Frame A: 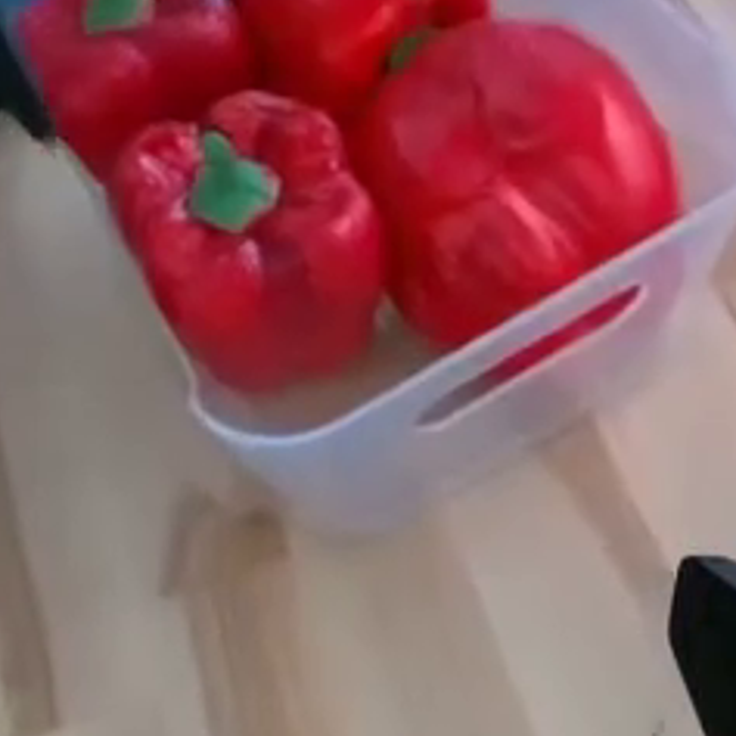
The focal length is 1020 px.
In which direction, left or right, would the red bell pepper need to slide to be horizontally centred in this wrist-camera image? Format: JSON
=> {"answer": "left"}
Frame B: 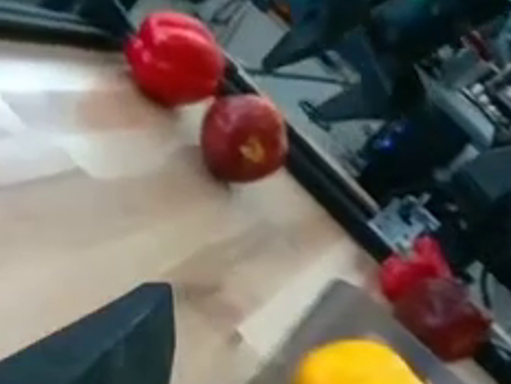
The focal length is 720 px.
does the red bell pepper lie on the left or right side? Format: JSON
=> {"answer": "left"}
